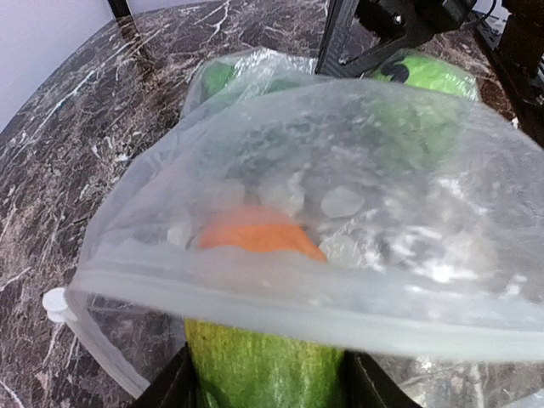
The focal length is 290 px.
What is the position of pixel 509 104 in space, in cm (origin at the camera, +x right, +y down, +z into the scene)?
(26.9, -11.1, 22.7)

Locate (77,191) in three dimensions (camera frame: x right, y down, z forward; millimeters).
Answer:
(-171, -12, 229)

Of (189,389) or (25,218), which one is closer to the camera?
(189,389)

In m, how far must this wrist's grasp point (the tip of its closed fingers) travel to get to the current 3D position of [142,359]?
0.105

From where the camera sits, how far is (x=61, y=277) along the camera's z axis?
0.185 metres

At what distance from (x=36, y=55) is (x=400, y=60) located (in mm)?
597

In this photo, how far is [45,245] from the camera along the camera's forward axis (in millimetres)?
203

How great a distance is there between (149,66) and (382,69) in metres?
0.298

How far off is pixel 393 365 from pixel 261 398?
0.330ft

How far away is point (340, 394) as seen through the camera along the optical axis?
0.079m

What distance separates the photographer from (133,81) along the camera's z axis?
12.39 inches

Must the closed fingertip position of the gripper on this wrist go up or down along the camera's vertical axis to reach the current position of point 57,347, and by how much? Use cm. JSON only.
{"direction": "down", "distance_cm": 4.8}

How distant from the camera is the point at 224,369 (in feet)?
0.252

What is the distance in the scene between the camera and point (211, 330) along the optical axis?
84 millimetres

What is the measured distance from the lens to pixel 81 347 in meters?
0.156

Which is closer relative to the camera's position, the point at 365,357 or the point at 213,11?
the point at 365,357

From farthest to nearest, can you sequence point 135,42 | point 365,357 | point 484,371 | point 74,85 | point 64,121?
point 135,42, point 74,85, point 64,121, point 484,371, point 365,357

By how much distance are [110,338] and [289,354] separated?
0.141 m

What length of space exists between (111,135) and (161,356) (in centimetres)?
21.8

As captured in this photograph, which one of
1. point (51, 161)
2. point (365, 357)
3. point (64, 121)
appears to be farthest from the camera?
point (64, 121)

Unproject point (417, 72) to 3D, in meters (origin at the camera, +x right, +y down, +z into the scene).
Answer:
(0.091, -0.079, 0.145)

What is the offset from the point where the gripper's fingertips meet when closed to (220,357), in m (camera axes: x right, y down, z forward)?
(-0.016, -0.008, -0.014)

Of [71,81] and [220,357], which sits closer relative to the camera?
[220,357]

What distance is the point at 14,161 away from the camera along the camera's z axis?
0.277 metres

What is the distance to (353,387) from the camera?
0.078m

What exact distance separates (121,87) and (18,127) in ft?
0.658

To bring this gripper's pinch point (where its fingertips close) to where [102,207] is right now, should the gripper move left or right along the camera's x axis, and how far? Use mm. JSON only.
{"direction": "left", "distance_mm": 134}
